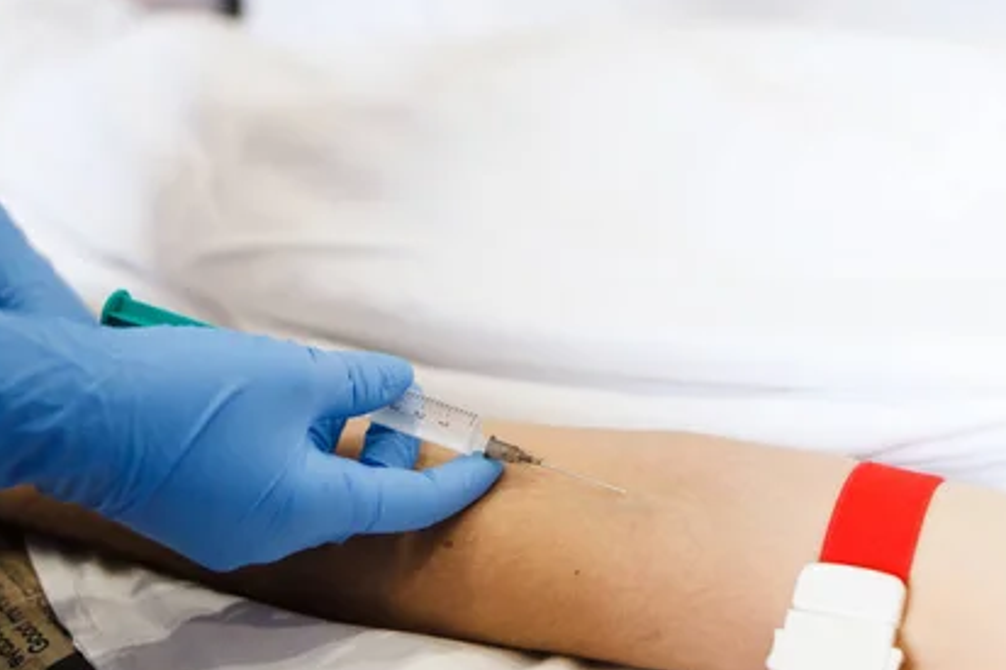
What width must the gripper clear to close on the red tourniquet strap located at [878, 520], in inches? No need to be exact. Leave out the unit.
1

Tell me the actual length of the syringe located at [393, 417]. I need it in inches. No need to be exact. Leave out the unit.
6

